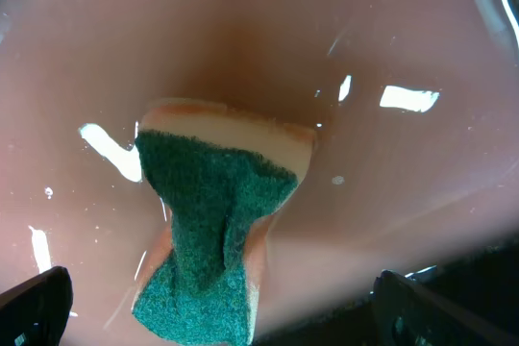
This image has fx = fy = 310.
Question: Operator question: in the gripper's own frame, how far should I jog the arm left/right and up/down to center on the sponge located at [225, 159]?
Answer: right: 0.1 cm, up: 3.9 cm

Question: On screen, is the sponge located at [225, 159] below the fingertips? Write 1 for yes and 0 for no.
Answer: 0

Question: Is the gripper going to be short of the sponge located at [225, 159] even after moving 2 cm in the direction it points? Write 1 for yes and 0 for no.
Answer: 0

